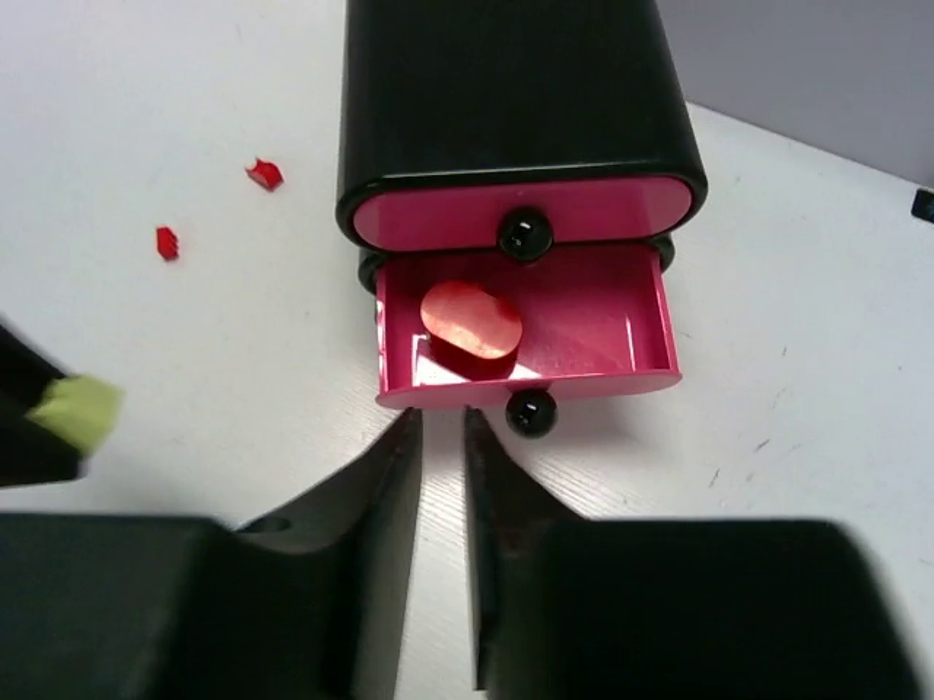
The fingertips would draw even with the dark shiny round knob at pixel x=530, y=409 after a forward move of 4.0 inches.
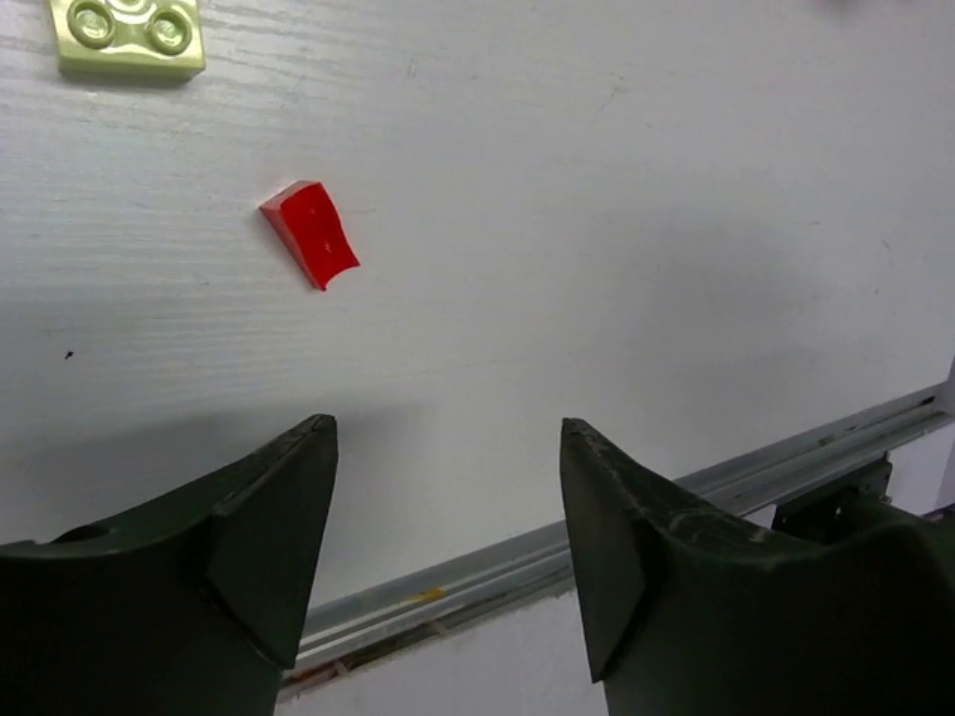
The fingertips would draw even with the yellow-green lego after a forward move of 2.3 inches.
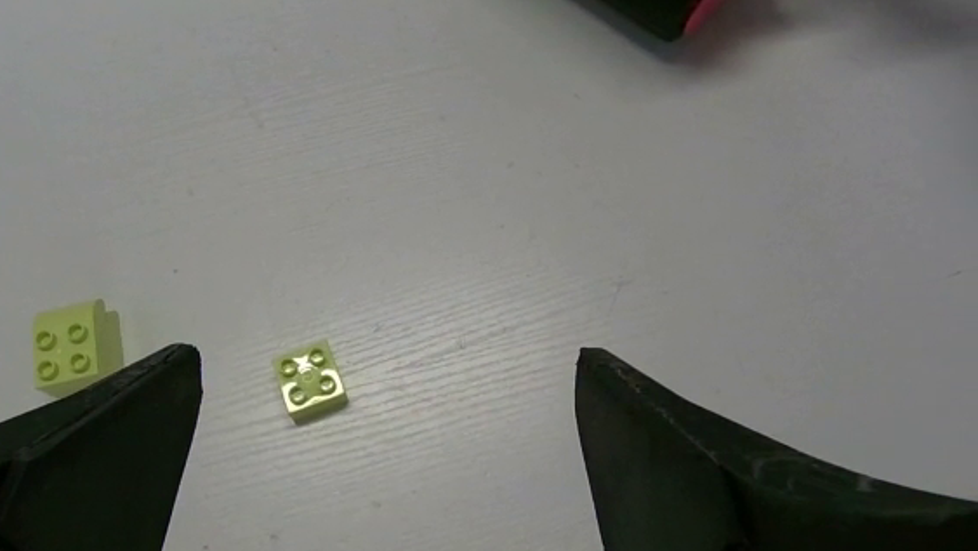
The fingertips would draw even with the yellow-green lego at pixel x=77, y=339 after a forward move of 4.4 inches.
